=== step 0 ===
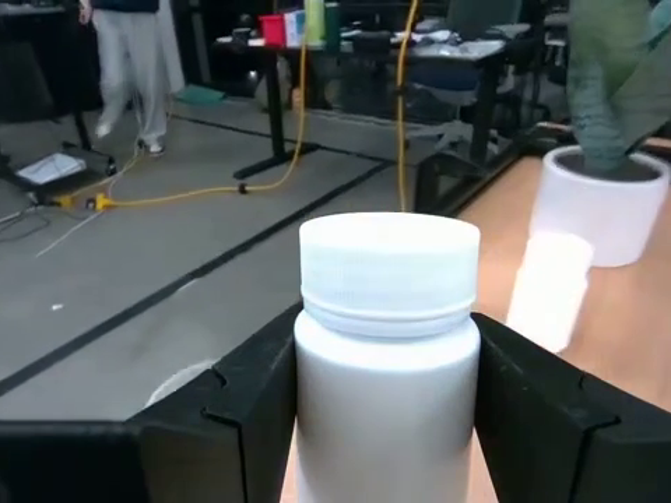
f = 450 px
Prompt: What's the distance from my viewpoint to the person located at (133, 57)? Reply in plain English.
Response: The person located at (133, 57) is at a depth of 2.71 m.

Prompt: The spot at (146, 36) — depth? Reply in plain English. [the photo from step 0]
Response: The range from the camera to the spot at (146, 36) is 2.66 m.

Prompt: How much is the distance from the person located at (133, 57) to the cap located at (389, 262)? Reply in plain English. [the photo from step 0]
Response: The real-world distance between the person located at (133, 57) and the cap located at (389, 262) is approximately 3.13 m.

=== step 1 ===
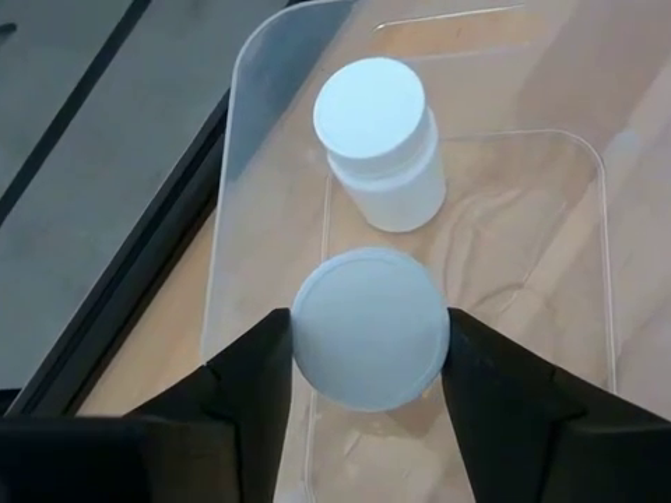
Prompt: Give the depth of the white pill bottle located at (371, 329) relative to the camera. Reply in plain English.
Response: From the viewpoint of this photo, the white pill bottle located at (371, 329) is 0.10 m away.

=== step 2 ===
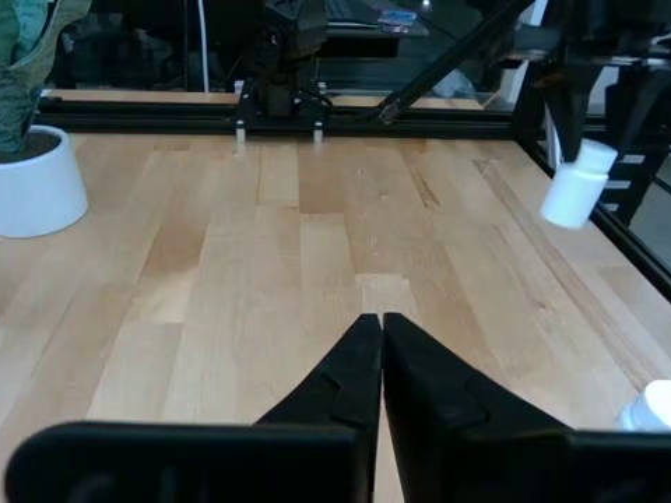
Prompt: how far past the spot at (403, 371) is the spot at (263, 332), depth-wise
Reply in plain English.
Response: The spot at (263, 332) sits deeper in the scene than the spot at (403, 371), by 0.26 m.

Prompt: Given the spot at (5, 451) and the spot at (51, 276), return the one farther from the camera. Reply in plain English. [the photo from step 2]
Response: Between the spot at (5, 451) and the spot at (51, 276), the more distant from the lens is the spot at (51, 276).

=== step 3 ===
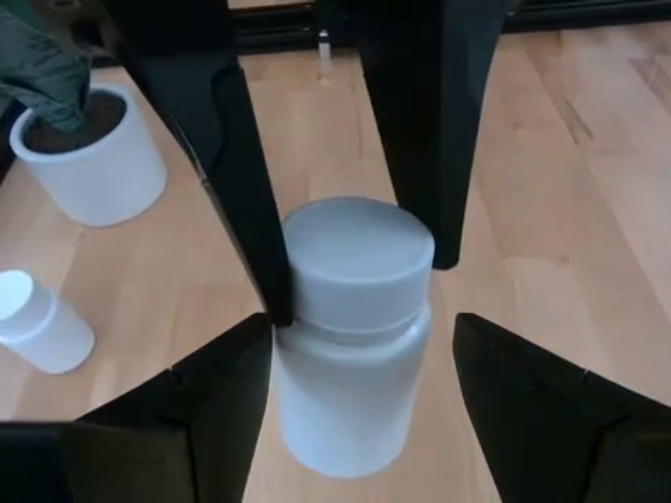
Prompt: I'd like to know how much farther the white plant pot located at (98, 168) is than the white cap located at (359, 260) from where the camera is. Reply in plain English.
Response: With the white cap located at (359, 260) set to zero depth, the white plant pot located at (98, 168) sits at 0.23 m.

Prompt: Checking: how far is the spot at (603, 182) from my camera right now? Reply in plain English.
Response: The spot at (603, 182) has a depth from the camera of 0.36 m.

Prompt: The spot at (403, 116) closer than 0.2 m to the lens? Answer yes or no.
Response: yes

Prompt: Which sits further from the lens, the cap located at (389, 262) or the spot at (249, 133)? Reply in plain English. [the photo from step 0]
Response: Of the pair the spot at (249, 133) and the cap located at (389, 262), the one farther out is the spot at (249, 133).

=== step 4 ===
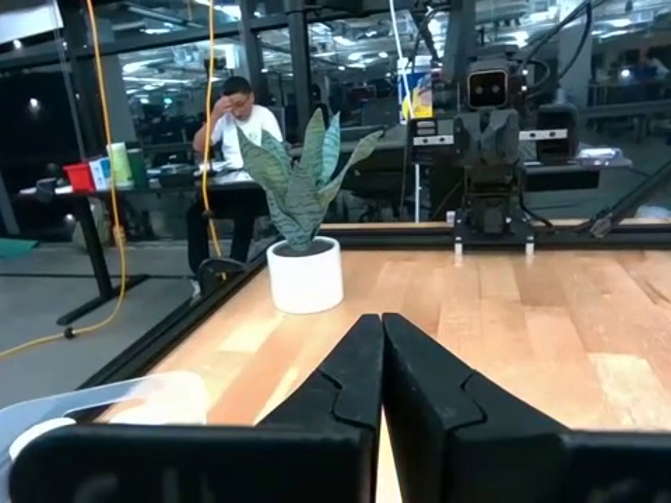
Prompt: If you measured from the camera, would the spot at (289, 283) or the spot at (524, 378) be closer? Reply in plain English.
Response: Of the two, the spot at (289, 283) and the spot at (524, 378), the one nearest the camera is the spot at (524, 378).

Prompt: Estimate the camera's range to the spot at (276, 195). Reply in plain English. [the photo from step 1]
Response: The camera is separated from the spot at (276, 195) by 0.22 m.

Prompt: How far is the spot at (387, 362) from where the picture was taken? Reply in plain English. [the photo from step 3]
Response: Along the camera's viewing axis, the spot at (387, 362) is 0.10 m out.

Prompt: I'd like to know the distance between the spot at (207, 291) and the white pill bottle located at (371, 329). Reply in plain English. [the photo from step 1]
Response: The vector from the spot at (207, 291) to the white pill bottle located at (371, 329) has a length of 0.13 m.

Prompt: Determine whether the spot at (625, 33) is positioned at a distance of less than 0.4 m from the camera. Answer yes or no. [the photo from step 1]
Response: yes

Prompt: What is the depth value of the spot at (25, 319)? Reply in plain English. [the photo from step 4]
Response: The spot at (25, 319) is at a depth of 2.58 m.

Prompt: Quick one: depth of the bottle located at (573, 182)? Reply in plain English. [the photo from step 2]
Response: As far as I can tell, the bottle located at (573, 182) is 0.39 m from the camera.

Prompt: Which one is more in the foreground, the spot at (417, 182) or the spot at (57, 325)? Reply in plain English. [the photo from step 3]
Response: The nearer to the camera, of the spot at (417, 182) and the spot at (57, 325), is the spot at (417, 182).

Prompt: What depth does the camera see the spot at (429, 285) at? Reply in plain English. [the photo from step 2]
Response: The distance between the lens and the spot at (429, 285) is 0.40 m.

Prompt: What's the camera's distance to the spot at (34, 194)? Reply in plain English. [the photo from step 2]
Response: From where the picture was taken, the spot at (34, 194) is about 0.40 m away.

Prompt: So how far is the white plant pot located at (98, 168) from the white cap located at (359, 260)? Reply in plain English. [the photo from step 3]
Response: Taking depth into account, the white plant pot located at (98, 168) and the white cap located at (359, 260) are 0.30 m apart.

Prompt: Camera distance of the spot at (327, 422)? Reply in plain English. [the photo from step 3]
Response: The spot at (327, 422) lies at roughly 0.11 m from the camera.

